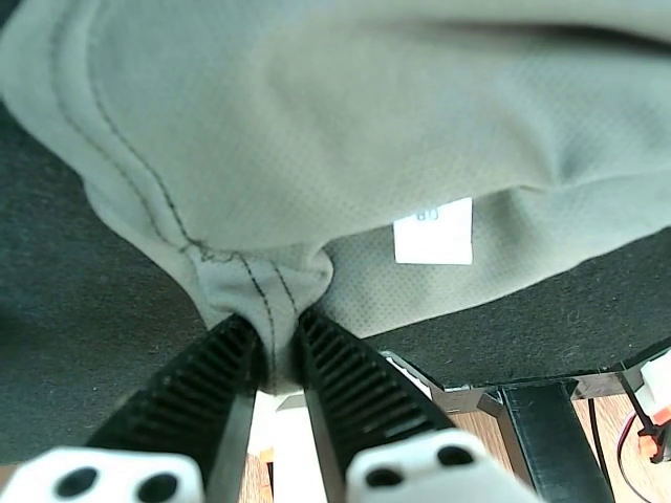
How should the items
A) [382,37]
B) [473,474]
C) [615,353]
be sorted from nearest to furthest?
[473,474] < [382,37] < [615,353]

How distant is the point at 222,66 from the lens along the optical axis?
12.5cm

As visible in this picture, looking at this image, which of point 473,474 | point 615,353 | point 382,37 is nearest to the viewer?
point 473,474

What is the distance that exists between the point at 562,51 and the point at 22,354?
0.726ft

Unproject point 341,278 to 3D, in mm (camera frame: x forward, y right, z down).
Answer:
(180, 7, 13)

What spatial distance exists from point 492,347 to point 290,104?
0.134 m

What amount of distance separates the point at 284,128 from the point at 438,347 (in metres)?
0.115

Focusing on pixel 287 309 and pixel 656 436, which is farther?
pixel 656 436

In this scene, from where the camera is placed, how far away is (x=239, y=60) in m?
0.124

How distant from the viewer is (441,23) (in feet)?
0.427

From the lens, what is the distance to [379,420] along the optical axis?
11.1cm

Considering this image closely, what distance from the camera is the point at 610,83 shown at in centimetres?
14.5

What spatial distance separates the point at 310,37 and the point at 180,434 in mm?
101

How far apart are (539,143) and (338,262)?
0.257ft

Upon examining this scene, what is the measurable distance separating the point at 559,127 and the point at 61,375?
21.4 cm

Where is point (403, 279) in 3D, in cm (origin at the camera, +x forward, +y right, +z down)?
(18.2, 3.0, 1.3)

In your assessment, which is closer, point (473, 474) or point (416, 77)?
point (473, 474)

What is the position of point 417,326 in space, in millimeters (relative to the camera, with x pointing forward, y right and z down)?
(192, 38, 33)

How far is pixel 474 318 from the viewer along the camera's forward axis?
0.185 metres

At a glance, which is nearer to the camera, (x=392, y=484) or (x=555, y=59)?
(x=392, y=484)

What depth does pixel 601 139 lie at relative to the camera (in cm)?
15.1

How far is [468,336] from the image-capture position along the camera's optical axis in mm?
194

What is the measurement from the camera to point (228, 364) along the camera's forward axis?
13.3cm
